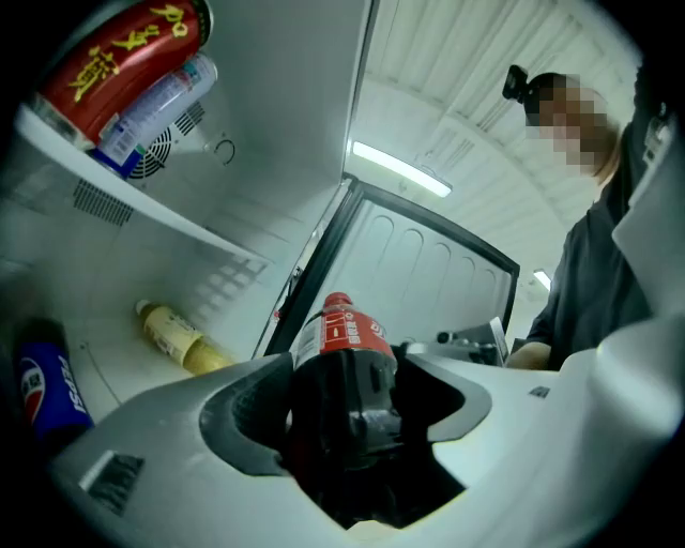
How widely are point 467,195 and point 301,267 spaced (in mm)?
2539

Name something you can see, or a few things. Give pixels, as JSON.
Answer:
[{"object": "red can", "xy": [123, 54]}, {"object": "blue can", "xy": [44, 390]}, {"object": "yellow bottle", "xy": [177, 337]}]

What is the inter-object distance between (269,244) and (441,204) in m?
2.705

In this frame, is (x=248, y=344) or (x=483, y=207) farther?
(x=483, y=207)

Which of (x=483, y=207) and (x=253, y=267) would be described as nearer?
(x=253, y=267)

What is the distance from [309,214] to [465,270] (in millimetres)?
322

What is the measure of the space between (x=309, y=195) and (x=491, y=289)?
431 mm

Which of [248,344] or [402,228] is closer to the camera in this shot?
[248,344]

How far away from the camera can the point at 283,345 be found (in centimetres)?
22.9

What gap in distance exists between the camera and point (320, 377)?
85 mm

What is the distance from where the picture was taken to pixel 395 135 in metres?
1.475

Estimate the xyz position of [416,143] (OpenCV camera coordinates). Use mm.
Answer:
(827, -1474, 1468)

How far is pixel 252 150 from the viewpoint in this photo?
0.269 meters

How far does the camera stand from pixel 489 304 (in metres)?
0.280

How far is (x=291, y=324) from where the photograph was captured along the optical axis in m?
0.235

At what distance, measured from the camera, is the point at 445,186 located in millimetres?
1536

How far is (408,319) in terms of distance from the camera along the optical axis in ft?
0.856

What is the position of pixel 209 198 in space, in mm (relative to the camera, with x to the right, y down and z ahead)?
(-257, -141, 238)
